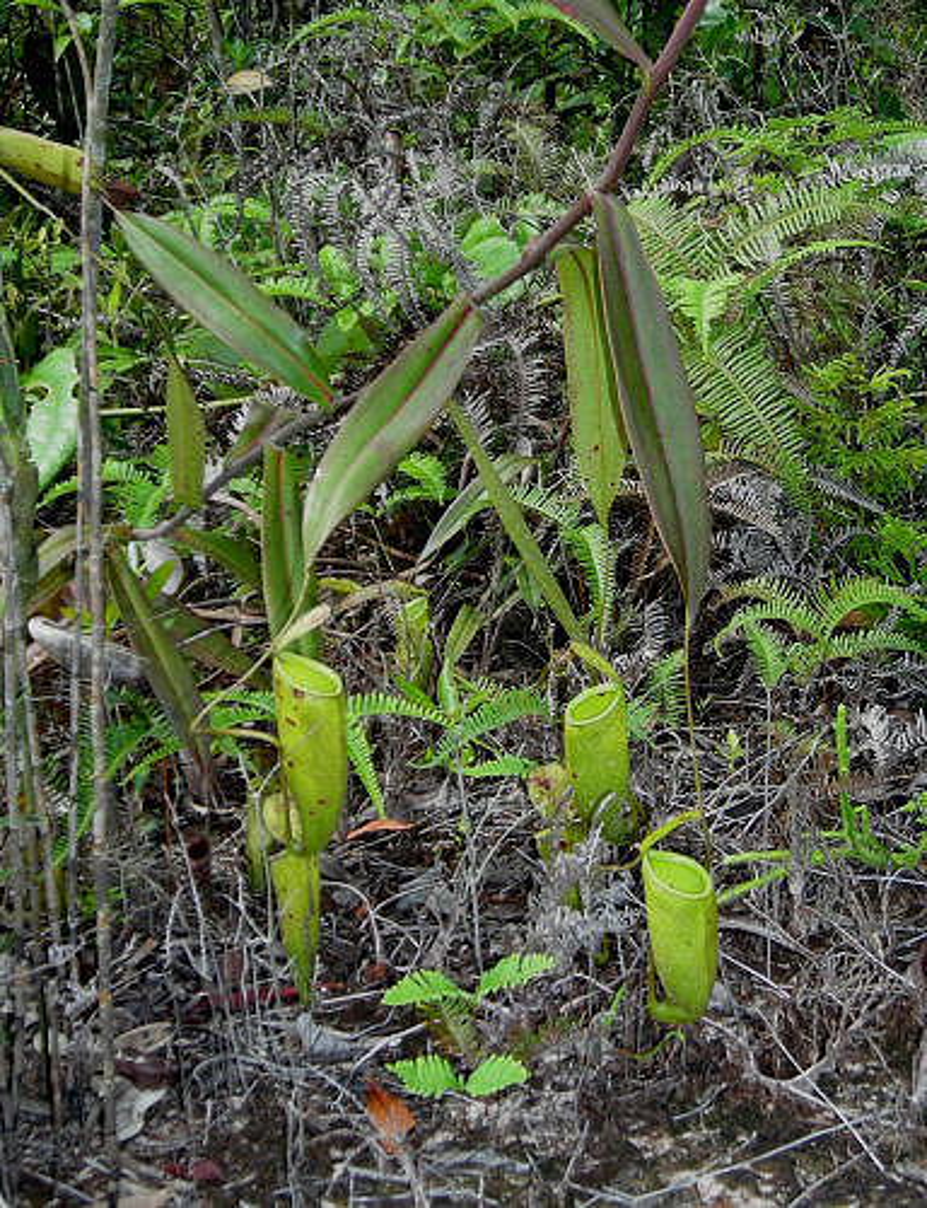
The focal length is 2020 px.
Estimate the distance between the camera and the narrow lance-shaped leaf at (655, 397). Give it in metres. -> roughly 1.21 m
How wide must the gripper open to fit around the small seedling at (462, 1028)? Give it in metres. -> roughly 0.11 m
how long is the narrow lance-shaped leaf at (655, 397) actually, not in the image
Give it in metres. -> roughly 0.25 m
Pick the nearer of the green plant stem at (240, 467) and the green fern at (749, 402). -> the green plant stem
How far is the fern frond at (790, 221) away from the green plant stem at (240, 467)? Give it in metres. -> roughly 0.63 m
I'm wondering whether the green plant stem at (240, 467) is less wide than 0.02 m. Yes or no? -> yes
In the actual world, the narrow lance-shaped leaf at (655, 397) is how far from the green fern at (749, 402)? Give it in metres. -> roughly 0.56 m
